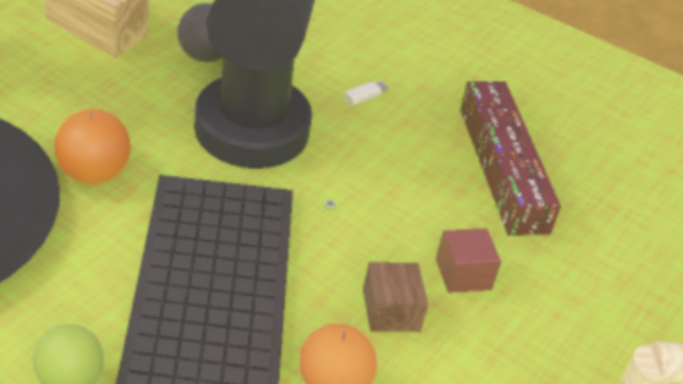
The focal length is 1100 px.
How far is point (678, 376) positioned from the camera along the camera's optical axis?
0.75 metres

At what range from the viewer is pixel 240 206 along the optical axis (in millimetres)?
1032

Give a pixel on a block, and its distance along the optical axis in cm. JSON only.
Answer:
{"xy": [395, 296], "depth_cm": 95.3}

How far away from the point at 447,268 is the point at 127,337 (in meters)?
0.29

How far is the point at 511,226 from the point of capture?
1.07m

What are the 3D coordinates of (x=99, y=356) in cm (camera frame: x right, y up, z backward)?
(-18.9, -13.0, -85.9)

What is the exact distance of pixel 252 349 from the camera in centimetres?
92.0

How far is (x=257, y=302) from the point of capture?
95.3cm

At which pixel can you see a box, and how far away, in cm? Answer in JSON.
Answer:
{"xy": [509, 159], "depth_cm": 109.5}

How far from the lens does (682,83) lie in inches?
50.64

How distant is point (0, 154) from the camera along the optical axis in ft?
3.43

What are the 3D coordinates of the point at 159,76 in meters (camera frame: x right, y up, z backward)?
(-0.196, 0.124, -1.181)

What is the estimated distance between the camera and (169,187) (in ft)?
3.40
